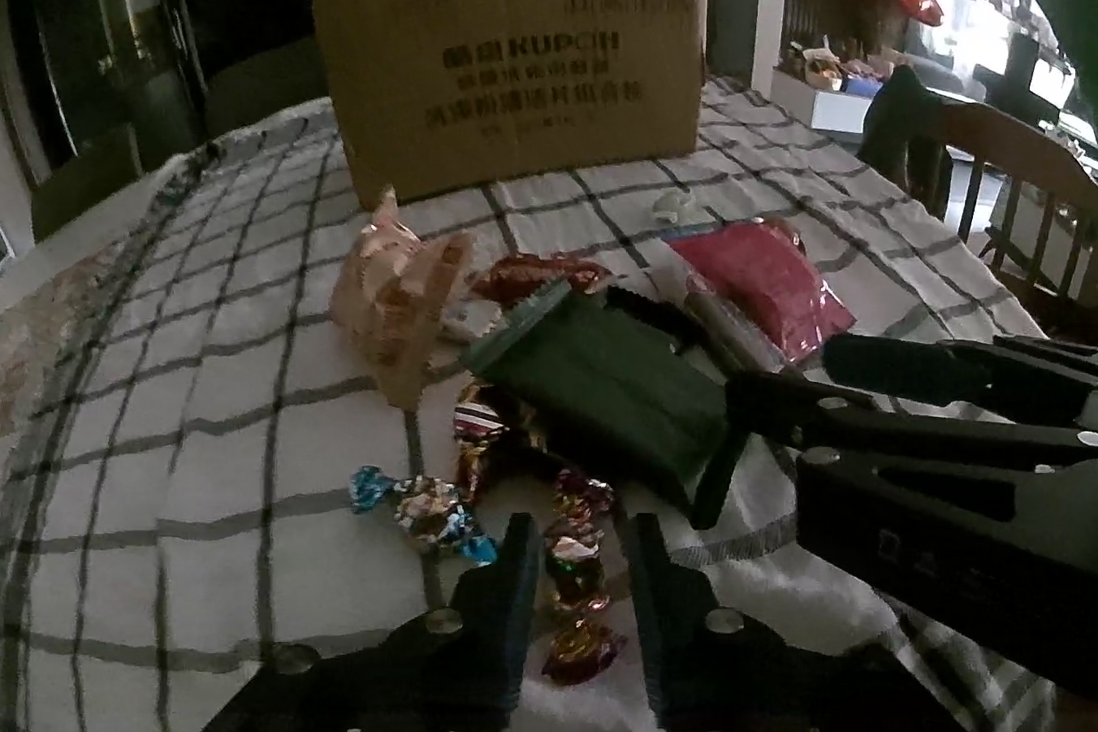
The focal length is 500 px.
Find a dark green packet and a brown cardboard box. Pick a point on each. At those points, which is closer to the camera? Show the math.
Dark green packet: pixel (621, 408), depth ≈ 14.9 cm
Brown cardboard box: pixel (513, 63), depth ≈ 23.4 cm
Compare the depths: 14.9 < 23.4
Answer: dark green packet
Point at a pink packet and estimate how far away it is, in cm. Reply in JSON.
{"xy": [752, 265], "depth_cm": 19.3}
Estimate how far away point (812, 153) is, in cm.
32.9
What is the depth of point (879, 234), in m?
0.252
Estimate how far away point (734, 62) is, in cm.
242.4
